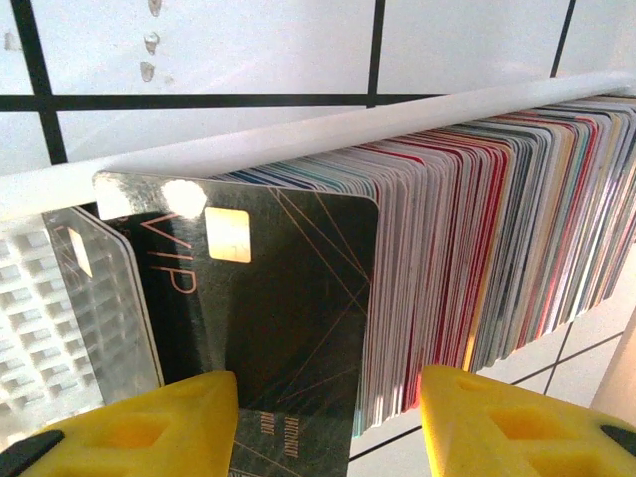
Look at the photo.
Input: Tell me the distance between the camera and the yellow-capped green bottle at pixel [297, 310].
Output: I can't tell, because I don't see any yellow-capped green bottle.
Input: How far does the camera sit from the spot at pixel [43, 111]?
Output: It's about 10 cm away.
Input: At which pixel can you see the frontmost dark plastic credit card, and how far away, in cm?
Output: [267, 298], 8 cm
